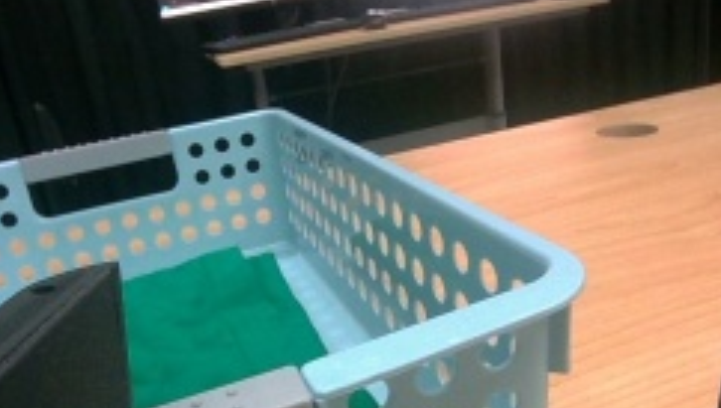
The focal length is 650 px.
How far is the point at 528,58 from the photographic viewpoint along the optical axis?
215.7cm

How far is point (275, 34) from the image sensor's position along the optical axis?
1.680 meters

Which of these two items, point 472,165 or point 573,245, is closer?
point 573,245

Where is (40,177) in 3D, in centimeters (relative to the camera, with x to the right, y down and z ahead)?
(-17.5, -1.4, 35.1)

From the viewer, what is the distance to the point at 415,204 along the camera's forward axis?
0.208m

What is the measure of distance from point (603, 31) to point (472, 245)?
7.358ft

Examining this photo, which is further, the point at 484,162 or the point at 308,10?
the point at 308,10

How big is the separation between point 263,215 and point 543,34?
1955 millimetres

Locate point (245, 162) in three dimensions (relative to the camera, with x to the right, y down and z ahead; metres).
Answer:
(-0.068, -0.024, 0.384)

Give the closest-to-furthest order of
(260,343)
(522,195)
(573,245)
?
(260,343) < (573,245) < (522,195)

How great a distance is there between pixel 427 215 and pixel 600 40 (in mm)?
2211

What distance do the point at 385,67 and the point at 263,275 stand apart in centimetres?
194.3

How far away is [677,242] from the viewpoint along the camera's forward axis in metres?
0.332

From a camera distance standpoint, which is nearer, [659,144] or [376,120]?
[659,144]

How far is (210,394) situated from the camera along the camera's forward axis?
10.9cm

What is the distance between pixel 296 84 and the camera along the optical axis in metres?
2.125

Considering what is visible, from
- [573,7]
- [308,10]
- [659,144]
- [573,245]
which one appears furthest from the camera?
[308,10]

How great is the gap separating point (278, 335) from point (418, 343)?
5.15 inches

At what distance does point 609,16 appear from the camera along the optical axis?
2180 mm

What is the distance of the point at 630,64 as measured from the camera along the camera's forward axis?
7.228 feet

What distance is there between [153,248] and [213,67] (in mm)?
1880

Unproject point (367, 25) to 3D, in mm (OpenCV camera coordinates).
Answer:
(19, -453, 1668)

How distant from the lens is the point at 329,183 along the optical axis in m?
0.298
